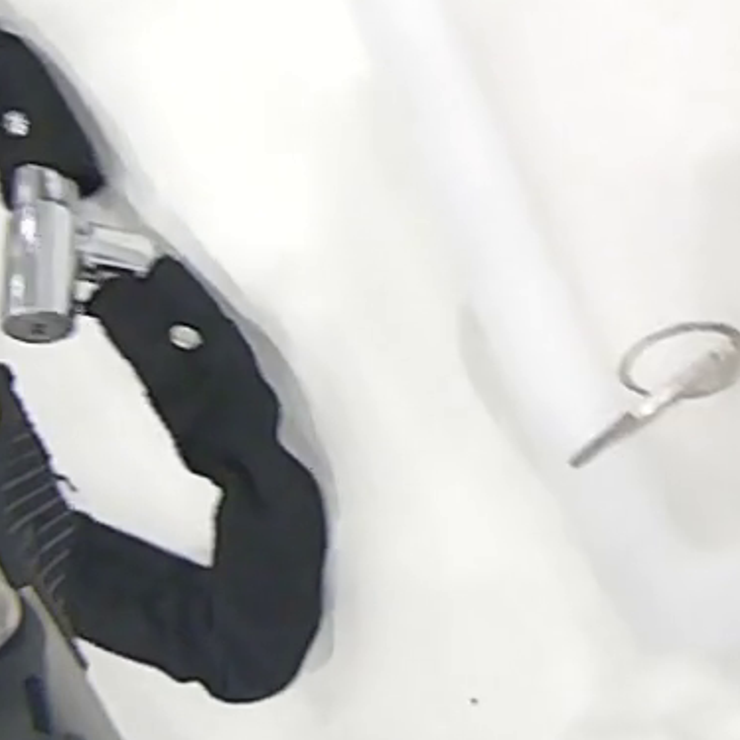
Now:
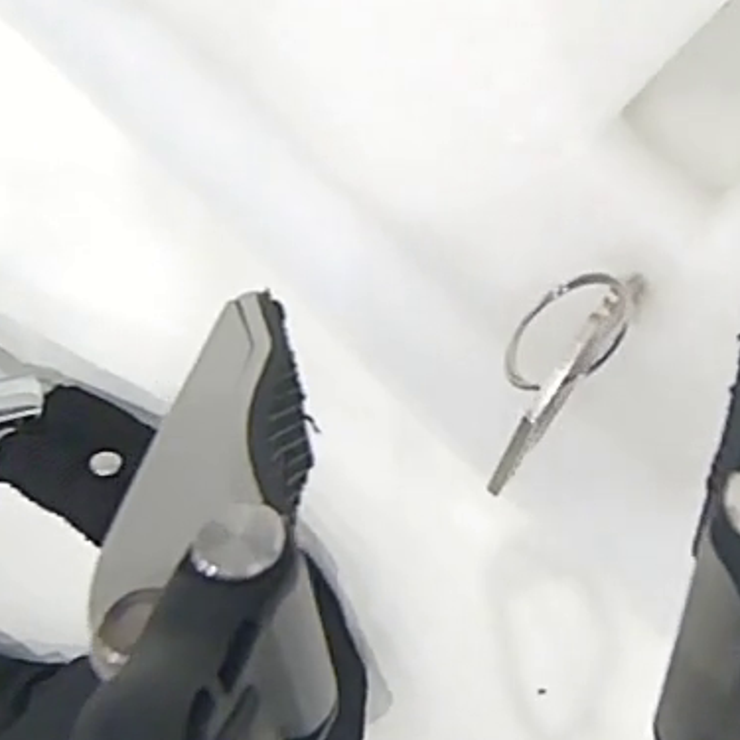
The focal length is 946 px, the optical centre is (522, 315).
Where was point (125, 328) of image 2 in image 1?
[243, 228]
